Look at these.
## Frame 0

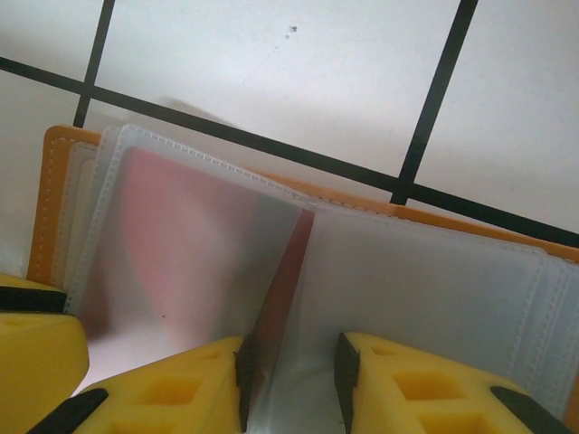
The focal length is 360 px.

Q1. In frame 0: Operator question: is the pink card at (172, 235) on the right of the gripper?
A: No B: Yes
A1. A

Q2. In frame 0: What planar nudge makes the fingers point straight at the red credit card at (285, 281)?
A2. 0.3 centimetres to the left, 2.0 centimetres up

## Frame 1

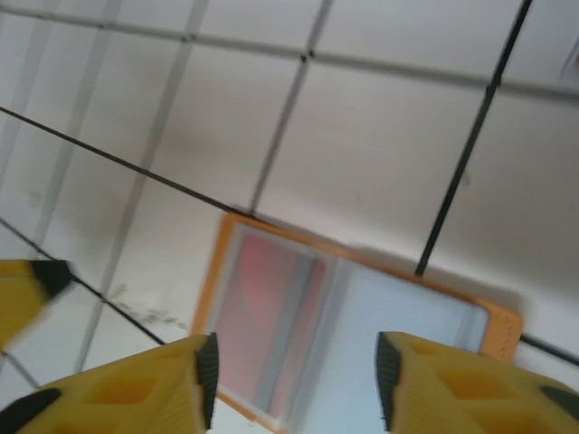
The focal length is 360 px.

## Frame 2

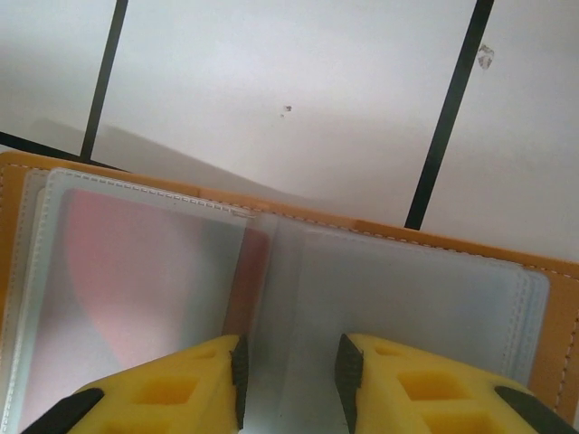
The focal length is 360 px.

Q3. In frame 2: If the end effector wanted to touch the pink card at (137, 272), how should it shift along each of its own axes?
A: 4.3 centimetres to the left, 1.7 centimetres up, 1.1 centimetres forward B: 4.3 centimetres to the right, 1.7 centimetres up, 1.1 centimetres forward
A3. A

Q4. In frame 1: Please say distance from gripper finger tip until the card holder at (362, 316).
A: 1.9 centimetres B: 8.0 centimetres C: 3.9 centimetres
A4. B

